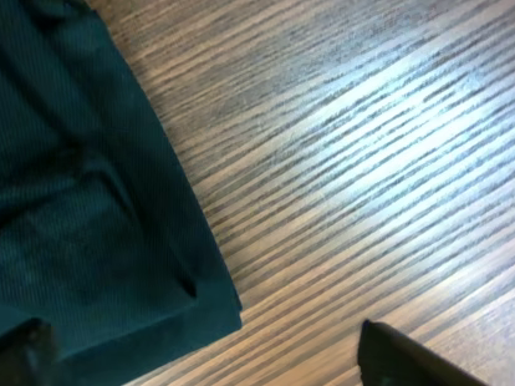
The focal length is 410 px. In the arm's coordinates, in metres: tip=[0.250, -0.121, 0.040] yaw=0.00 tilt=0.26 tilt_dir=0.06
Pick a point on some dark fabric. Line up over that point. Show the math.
Dark fabric: at (6, 212)
Going straight down, the gripper lands at: (171, 239)
Error right in the image ≈ -0.048 m
Error up in the image ≈ 0.016 m
Image right, in the arm's axes = (cos(yaw), sin(yaw)) = (cos(0.00), sin(0.00)) = (1.000, 0.000)
Image up, in the arm's axes = (-sin(yaw), cos(yaw)) = (0.000, 1.000)
Move = error right · image right + error up · image up = -0.048 · (1.000, 0.000) + 0.016 · (0.000, 1.000) = (-0.048, 0.016) m
New position = tip + move = (0.250, -0.121) + (-0.048, 0.016) = (0.202, -0.105) m
Distance to move = √((-0.048)² + 0.016²) = 0.051 m
Lined up before the move (within 0.02 m)? 0.051 ≥ 0.02, so no
